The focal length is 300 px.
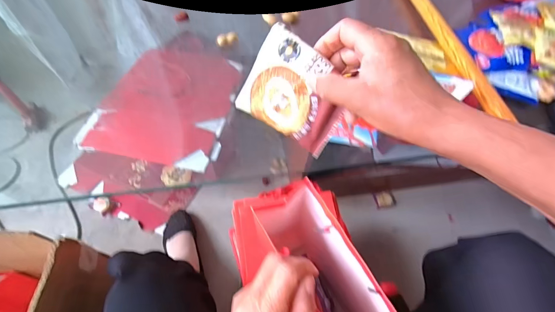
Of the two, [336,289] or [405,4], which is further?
[405,4]

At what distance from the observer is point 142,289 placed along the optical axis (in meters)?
0.305

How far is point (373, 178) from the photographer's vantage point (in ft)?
2.831

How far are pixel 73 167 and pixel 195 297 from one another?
2.469ft

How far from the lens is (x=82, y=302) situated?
1.325 ft

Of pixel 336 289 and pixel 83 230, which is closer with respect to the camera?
pixel 336 289

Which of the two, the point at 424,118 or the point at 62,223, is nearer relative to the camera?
the point at 424,118

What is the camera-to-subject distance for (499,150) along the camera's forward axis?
0.196 metres

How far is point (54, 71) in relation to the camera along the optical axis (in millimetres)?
972

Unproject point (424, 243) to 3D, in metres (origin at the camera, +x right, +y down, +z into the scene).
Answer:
(0.464, 0.276, 0.942)

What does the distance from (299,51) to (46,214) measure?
35.01 inches

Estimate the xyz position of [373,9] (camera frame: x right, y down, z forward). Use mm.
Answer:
(345, -526, 1071)

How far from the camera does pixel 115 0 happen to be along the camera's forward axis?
2.871ft

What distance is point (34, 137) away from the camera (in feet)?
3.030

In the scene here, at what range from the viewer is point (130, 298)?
300mm

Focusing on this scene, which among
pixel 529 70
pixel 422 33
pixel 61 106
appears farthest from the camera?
pixel 61 106

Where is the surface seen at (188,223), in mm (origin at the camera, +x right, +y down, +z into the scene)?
(-240, 182, 805)

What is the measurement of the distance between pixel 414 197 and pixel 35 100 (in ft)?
4.132

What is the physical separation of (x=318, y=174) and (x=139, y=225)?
507 mm

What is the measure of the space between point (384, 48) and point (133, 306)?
1.082 ft

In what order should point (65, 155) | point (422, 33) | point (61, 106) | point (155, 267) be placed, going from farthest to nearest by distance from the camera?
point (61, 106)
point (65, 155)
point (422, 33)
point (155, 267)

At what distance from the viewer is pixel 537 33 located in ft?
1.595

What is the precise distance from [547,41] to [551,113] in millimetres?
115
